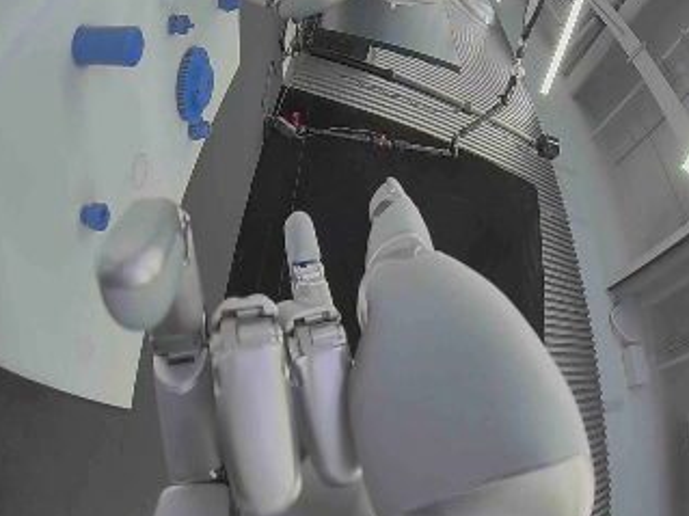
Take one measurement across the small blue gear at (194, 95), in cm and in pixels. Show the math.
Physical size ≈ 5.9 cm
Edges: (194, 48), (194, 121)
Size in the image = 121 − 48 = 73 px
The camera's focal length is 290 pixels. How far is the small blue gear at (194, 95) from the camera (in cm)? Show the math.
Depth = focal length × physical size ÷ size in the image = 290 × 5.9 ÷ 73 = 23.4 cm
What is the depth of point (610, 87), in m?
2.442
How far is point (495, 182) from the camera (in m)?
1.253
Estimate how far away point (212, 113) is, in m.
0.313
